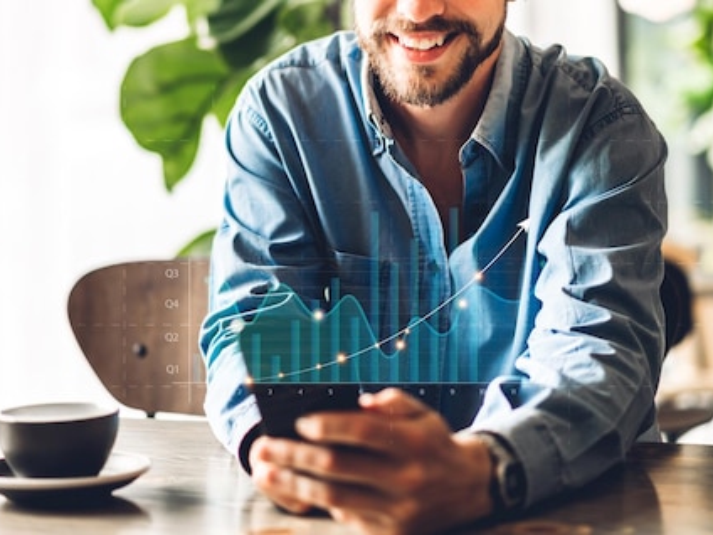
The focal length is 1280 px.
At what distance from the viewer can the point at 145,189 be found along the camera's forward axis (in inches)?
105

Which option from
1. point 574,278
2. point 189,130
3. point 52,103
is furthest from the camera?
point 52,103

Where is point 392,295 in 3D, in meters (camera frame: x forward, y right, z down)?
(1.09, 0.03, 0.02)

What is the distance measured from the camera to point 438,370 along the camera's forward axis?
1.07 m

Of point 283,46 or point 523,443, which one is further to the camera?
point 283,46

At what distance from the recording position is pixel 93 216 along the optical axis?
2727 mm

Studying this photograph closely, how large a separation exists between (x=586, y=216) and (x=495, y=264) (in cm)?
9

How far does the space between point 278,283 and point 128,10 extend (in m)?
1.17

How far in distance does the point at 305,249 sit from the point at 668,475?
16.8 inches

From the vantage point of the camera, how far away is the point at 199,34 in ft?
7.40

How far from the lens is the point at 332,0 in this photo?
231 cm

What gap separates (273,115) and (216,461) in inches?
15.5

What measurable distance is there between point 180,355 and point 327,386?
50 centimetres

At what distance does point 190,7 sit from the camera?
2.28m

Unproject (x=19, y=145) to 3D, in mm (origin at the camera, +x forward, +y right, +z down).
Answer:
(2589, -680, -246)

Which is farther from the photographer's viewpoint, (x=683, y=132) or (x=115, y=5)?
(x=683, y=132)

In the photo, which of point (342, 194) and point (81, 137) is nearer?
point (342, 194)

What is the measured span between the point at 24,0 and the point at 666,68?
3593 mm

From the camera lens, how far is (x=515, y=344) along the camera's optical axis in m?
1.13

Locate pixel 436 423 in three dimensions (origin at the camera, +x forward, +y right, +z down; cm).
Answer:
(81, 5, 10)

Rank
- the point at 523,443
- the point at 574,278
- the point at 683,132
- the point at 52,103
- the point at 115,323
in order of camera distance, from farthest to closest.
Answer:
the point at 683,132 > the point at 52,103 > the point at 115,323 > the point at 574,278 > the point at 523,443

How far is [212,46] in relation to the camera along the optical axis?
89.4 inches

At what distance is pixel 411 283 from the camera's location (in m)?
1.11
